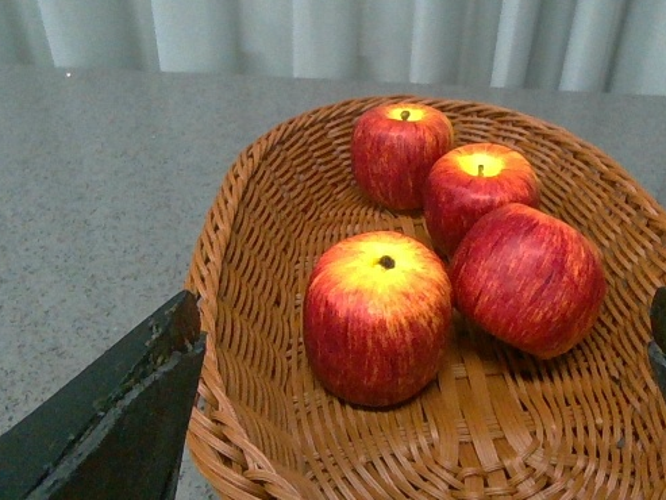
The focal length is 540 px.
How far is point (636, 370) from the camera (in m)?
0.25
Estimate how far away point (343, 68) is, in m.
0.67
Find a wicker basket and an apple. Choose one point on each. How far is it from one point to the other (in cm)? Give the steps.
Wicker basket: at (509, 425), depth ≈ 23.5 cm
Apple: at (377, 297), depth ≈ 22.0 cm
Difference in the image plane ≈ 8.3 cm
Depth difference = 23.5 - 22.0 = 1.5 cm
Distance = sqrt(difference in the image plane^2 + depth difference^2) = sqrt(8.3^2 + 1.5^2) = 8.4 cm
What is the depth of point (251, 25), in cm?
68.8
